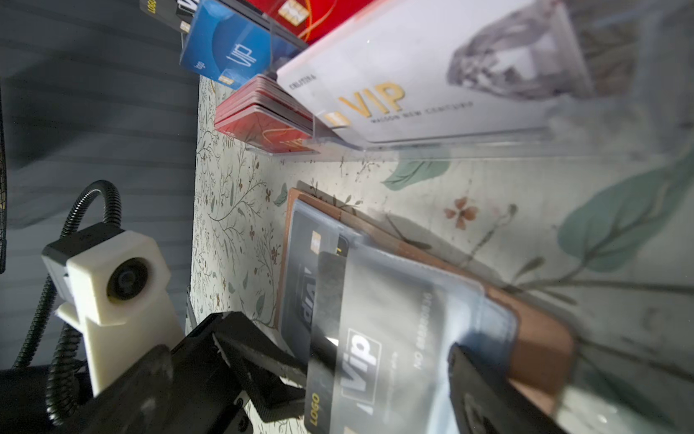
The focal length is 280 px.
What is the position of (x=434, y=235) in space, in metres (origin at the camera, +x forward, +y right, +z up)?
(0.114, 0.033, -0.006)

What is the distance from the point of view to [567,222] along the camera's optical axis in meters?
0.083

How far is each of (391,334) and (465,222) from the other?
4.8cm

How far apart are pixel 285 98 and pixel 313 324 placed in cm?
9.9

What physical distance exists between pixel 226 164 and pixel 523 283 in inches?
13.92

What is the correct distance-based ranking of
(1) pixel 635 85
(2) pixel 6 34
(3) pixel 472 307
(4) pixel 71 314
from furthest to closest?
1. (2) pixel 6 34
2. (4) pixel 71 314
3. (3) pixel 472 307
4. (1) pixel 635 85

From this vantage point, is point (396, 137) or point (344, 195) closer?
point (396, 137)

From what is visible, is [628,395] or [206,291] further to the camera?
[206,291]

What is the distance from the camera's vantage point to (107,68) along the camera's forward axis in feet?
1.516

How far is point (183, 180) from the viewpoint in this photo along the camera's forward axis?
0.590 meters

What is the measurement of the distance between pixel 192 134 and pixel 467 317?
2.118ft

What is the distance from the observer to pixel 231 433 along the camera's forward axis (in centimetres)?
16.5

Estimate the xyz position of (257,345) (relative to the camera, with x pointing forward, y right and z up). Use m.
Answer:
(0.156, -0.051, -0.067)

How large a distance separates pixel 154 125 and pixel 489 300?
653 millimetres

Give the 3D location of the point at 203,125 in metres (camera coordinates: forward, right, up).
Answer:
(0.472, -0.259, 0.155)

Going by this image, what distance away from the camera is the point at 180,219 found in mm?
608

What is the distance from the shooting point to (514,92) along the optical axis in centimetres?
6.8

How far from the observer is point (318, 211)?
6.45 inches

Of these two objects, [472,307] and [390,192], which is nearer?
[472,307]

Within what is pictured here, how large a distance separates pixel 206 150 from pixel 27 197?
33.5 centimetres

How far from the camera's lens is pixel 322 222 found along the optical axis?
156 millimetres

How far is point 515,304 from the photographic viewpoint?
0.091 m

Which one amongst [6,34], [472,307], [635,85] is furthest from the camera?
[6,34]
